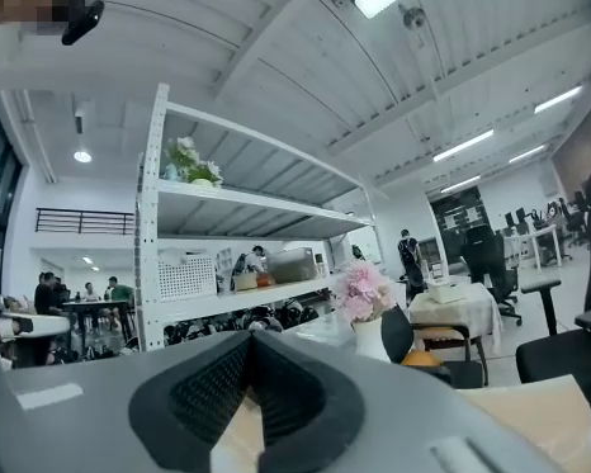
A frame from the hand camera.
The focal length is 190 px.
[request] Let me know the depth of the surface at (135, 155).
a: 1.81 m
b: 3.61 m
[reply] b: 3.61 m
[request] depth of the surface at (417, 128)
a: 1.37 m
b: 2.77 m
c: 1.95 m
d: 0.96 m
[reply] b: 2.77 m
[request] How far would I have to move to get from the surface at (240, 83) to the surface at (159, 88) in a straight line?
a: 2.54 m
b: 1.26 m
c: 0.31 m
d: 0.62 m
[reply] b: 1.26 m
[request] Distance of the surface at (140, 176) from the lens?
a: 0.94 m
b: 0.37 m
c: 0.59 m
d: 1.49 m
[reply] a: 0.94 m
